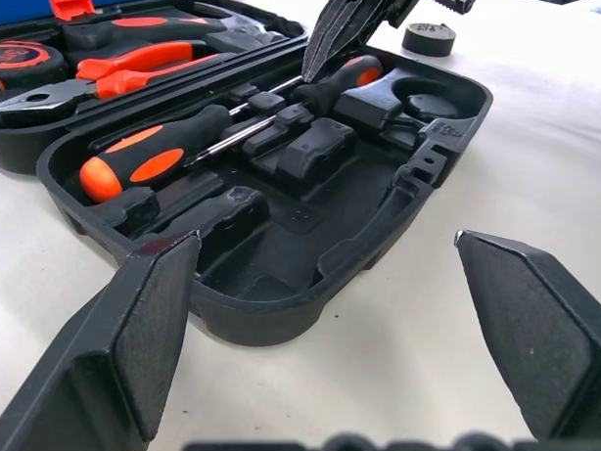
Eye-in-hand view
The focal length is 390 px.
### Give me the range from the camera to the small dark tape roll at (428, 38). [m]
The depth is 0.381m.

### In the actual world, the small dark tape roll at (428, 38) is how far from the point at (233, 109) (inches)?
About 10.1in apart.

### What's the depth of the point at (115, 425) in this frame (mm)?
63mm from the camera.

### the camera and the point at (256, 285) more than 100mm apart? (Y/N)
Y

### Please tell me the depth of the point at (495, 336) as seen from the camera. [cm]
I'd say 8.5cm.

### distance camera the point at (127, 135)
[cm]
Somewhere near 19.0cm.

